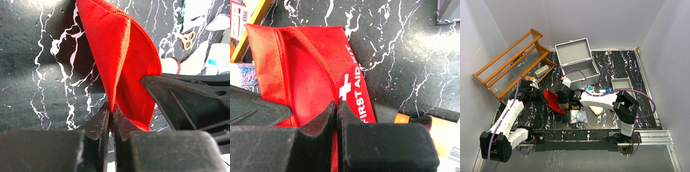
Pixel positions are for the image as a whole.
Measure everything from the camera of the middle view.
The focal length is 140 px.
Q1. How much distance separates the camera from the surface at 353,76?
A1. 16.7 cm

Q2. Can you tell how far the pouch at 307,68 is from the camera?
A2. 15.4 cm

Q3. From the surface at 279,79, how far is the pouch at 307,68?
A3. 3.1 cm

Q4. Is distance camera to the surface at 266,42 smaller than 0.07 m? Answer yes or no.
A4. no

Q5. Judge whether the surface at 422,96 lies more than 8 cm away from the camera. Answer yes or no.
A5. yes

